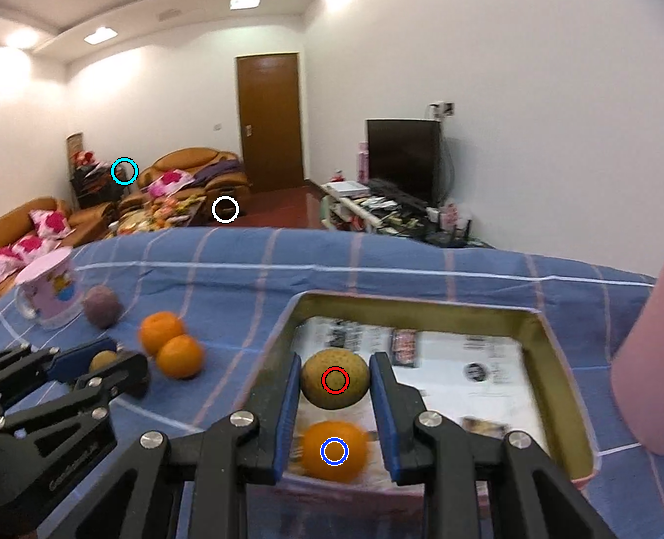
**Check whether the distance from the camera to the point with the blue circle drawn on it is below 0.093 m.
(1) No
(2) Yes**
(1)

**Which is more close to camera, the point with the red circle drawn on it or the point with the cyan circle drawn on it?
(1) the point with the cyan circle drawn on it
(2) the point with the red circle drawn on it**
(2)

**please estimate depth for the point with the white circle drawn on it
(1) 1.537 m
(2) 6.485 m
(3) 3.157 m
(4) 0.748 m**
(3)

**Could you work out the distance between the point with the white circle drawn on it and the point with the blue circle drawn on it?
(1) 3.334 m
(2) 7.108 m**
(1)

